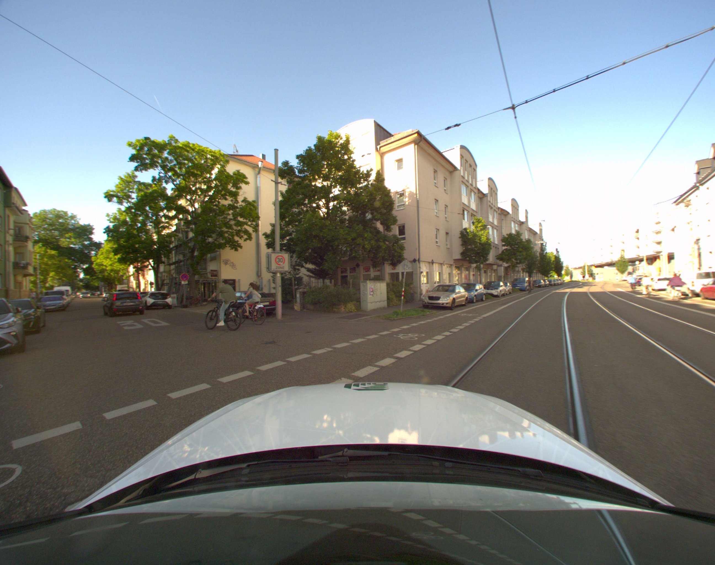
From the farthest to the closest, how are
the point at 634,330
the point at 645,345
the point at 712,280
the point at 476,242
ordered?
the point at 476,242, the point at 712,280, the point at 634,330, the point at 645,345

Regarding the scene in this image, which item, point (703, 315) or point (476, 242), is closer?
point (703, 315)

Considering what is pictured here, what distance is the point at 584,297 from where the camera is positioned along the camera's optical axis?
19762 millimetres

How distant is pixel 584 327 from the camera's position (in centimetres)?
814

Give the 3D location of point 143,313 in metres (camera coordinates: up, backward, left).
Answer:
(-2.04, -16.86, 13.83)

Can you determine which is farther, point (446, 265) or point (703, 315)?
point (446, 265)

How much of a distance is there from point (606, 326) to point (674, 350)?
3025 mm

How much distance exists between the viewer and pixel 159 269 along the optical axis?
41.4m

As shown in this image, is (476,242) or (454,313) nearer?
(454,313)

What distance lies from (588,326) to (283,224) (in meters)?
17.0

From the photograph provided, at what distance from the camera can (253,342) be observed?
24.3ft

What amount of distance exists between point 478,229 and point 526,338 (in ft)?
67.7

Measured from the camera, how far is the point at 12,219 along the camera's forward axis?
32.3 m

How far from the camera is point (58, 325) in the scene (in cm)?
1355

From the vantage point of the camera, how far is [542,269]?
190 ft

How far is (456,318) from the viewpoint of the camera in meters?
11.2

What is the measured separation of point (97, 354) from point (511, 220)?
51459 millimetres

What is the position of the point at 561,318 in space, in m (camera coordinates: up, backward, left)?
(-1.39, -9.96, -7.40)

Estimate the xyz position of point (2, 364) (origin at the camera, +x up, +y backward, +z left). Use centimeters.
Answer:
(-189, -616, 829)

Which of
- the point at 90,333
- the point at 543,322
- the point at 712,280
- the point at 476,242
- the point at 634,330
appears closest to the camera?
the point at 634,330

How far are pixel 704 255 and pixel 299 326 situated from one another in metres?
41.0

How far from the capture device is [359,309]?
14.7 meters

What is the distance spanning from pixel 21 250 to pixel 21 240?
1184 millimetres
